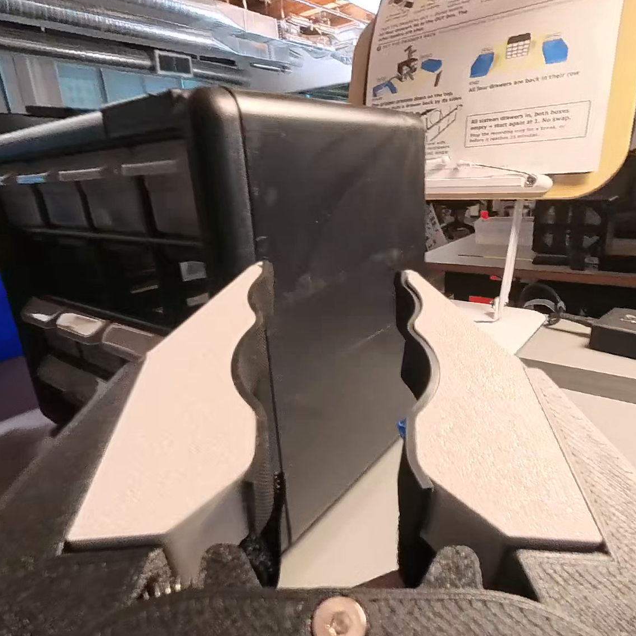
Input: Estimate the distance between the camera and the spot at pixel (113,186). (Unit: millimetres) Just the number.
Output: 228
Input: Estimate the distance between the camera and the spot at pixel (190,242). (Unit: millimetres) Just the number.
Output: 197
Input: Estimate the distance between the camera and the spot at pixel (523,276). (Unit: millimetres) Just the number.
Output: 1572
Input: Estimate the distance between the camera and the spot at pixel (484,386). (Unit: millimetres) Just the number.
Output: 88
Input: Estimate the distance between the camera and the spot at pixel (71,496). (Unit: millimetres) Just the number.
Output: 69
